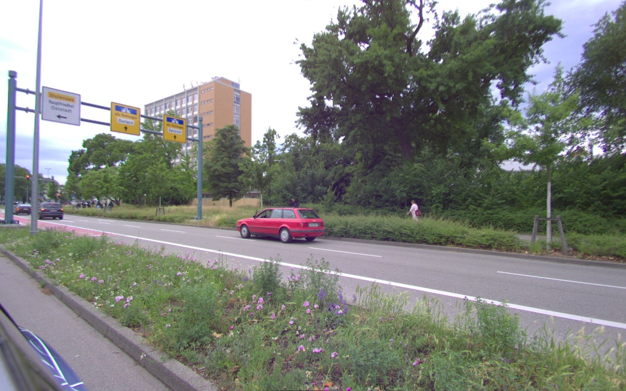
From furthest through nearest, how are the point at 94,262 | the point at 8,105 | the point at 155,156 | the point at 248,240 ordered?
the point at 155,156 → the point at 8,105 → the point at 248,240 → the point at 94,262

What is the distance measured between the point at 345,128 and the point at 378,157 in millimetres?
14505

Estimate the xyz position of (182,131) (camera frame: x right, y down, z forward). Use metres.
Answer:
(-8.98, -4.34, 23.18)

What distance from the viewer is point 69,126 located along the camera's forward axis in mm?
18064

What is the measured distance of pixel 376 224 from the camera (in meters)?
13.7

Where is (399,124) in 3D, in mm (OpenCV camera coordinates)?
(6465, -4793, 22932)

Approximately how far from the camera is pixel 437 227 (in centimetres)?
1212

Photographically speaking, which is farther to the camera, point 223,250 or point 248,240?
point 248,240

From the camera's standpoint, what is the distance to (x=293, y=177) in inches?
1186

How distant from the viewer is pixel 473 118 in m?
20.9

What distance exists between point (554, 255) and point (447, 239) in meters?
3.10

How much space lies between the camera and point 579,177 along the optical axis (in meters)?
15.1

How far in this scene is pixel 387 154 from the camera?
3464 cm

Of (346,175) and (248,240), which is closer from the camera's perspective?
(248,240)

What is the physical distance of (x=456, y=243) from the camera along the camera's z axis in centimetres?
1166

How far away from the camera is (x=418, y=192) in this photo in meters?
19.5

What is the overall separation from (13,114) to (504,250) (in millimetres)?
22255

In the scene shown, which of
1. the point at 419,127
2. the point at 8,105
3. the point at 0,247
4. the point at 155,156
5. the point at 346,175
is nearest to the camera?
the point at 0,247

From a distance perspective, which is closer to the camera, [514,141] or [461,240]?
[514,141]

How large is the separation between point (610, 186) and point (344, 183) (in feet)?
83.3

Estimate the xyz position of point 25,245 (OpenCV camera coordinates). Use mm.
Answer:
(-8596, 1500, 9889)

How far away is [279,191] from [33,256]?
76.9ft

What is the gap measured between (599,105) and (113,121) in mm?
25089
